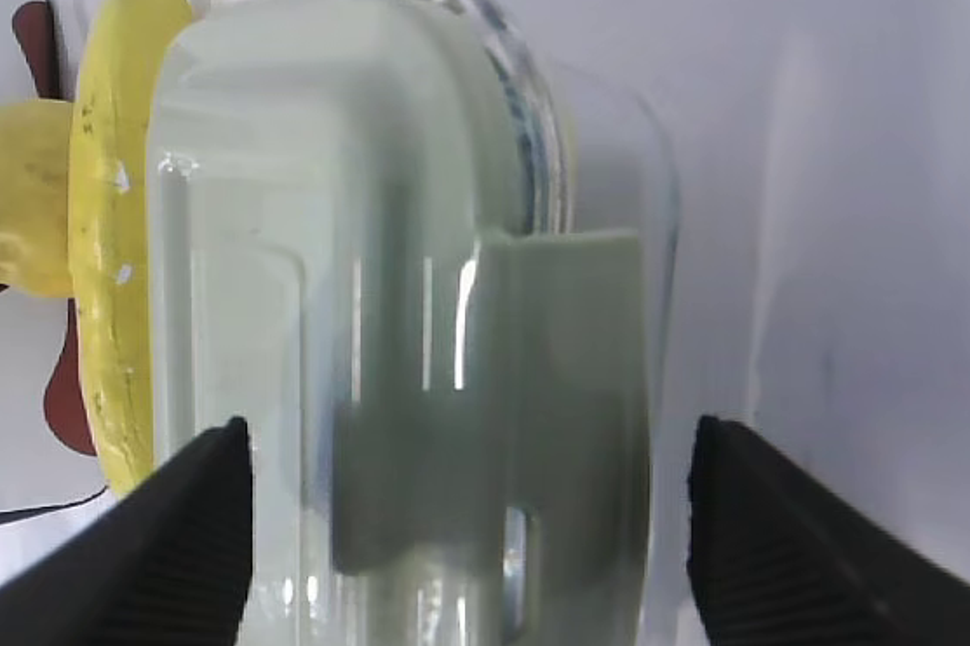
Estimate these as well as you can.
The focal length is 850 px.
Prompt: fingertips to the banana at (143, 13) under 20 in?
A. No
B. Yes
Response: B

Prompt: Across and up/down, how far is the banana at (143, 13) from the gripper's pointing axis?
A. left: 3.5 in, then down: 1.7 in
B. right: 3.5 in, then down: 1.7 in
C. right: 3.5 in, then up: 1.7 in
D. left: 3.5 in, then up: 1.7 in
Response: D

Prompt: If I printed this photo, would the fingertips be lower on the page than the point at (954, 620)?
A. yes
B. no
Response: B

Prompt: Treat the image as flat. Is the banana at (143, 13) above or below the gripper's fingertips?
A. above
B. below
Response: A

